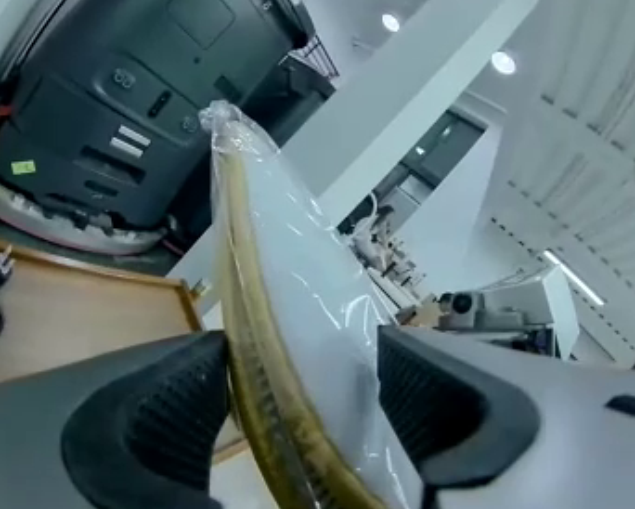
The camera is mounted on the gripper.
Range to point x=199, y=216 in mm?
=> 1128
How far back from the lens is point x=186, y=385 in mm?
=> 71
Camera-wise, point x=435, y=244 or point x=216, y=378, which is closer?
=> point x=216, y=378
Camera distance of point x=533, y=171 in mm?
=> 2840
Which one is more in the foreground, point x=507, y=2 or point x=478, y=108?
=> point x=507, y=2
